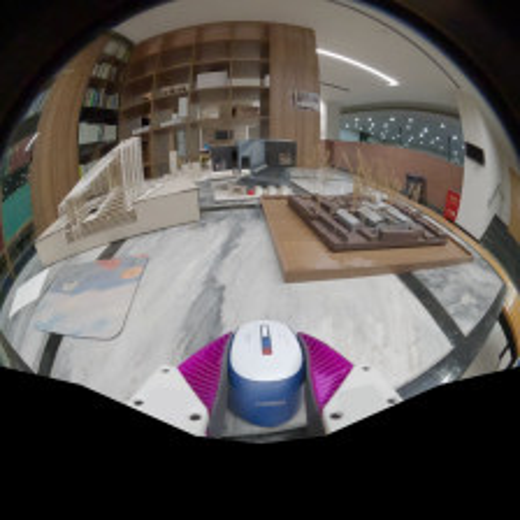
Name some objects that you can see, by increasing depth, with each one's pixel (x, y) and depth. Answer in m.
1. wooden board: [302, 256]; 0.338 m
2. brown architectural model: [372, 214]; 0.415 m
3. white architectural model: [105, 196]; 0.443 m
4. computer monitor: [268, 161]; 0.637 m
5. computer monitor: [224, 156]; 0.687 m

